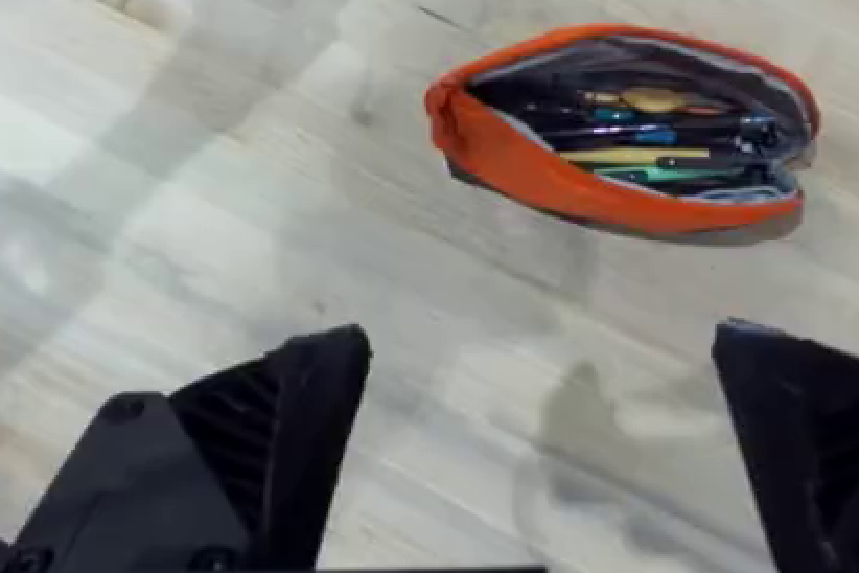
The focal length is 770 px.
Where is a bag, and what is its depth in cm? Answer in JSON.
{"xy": [621, 130], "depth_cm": 45.5}
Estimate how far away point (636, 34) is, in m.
0.391
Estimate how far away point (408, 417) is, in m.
0.496
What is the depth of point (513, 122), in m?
0.405
